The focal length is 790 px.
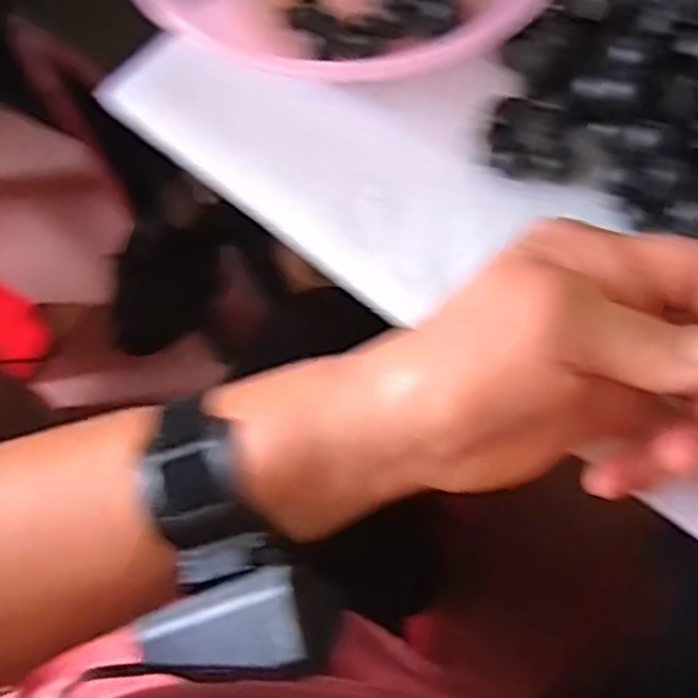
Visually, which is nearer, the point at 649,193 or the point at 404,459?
the point at 404,459

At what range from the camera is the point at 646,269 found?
0.241 meters

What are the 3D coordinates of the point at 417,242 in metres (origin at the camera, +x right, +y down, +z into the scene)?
(0.029, -0.044, 0.323)

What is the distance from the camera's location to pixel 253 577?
258mm

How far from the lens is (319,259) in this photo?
0.325 metres

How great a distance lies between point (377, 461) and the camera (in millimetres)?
257

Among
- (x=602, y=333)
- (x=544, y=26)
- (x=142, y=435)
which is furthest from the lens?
(x=544, y=26)

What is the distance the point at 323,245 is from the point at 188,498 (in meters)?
0.118

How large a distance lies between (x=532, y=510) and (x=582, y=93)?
56.7 cm

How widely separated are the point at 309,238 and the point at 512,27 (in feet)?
0.390

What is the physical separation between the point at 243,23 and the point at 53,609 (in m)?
0.247

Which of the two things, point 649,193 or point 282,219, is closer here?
point 649,193

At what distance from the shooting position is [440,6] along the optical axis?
335 mm

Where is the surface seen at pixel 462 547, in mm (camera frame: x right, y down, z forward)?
(120, 207, 820)

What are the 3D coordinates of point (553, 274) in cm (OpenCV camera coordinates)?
(6.1, -2.2, 23.0)

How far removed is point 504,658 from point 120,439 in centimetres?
61.9

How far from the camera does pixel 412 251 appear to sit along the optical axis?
1.058 ft

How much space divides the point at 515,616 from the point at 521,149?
23.44 inches

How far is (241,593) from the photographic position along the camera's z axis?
259 millimetres

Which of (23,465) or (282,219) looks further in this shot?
(282,219)

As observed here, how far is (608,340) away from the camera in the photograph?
0.744 ft

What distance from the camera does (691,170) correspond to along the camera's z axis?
0.294 meters

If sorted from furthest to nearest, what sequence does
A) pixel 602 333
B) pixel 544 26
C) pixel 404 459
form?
pixel 544 26 → pixel 404 459 → pixel 602 333
